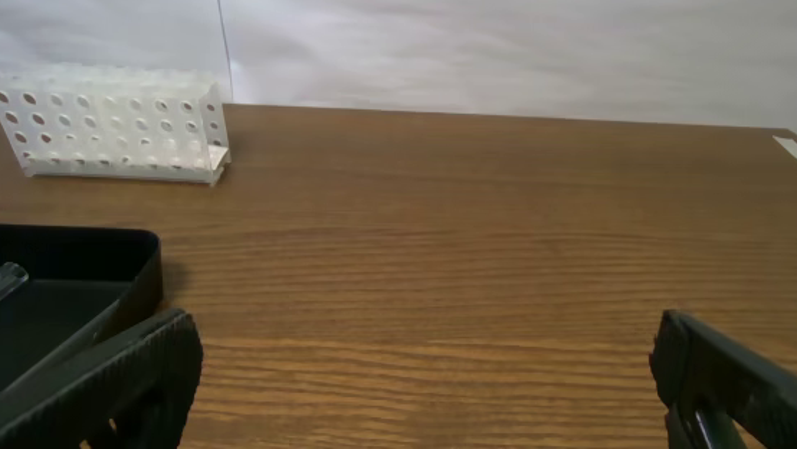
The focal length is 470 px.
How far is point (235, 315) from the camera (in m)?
0.314
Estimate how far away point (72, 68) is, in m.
0.426
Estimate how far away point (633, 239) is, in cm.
41.8
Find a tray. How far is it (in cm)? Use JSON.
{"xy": [53, 298], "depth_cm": 31.2}
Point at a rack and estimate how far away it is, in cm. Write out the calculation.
Location: (111, 124)
Edge pixels: (105, 175), (110, 67)
Span in the image = √((110 - 105)² + (175 - 67)²) = 108 px
Physical span ≈ 10.0 cm
Depth = focal length × physical span / span in the image = 470 × 10.0 / 108 = 43.5 cm
